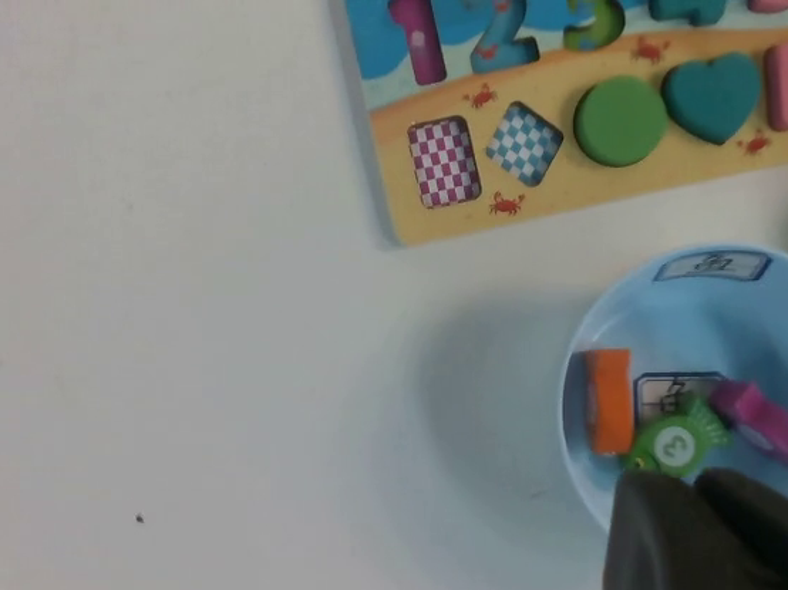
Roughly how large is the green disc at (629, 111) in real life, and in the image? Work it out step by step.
True size ≈ 3.7 cm
Opposite edges: (587, 154), (653, 88)
Size in the image = sqrt((653 - 587)^2 + (154 - 88)^2) = 93 px
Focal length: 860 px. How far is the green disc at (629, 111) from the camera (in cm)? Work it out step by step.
Depth = focal length * true size / size in the image = 860 * 3.7 / 93 = 34.2 cm
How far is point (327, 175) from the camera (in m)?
0.354
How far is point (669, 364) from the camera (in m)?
0.342
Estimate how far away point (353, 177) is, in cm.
35.4
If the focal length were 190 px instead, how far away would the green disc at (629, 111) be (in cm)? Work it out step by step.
Depth = focal length * true size / size in the image = 190 * 3.7 / 93 = 7.6 cm
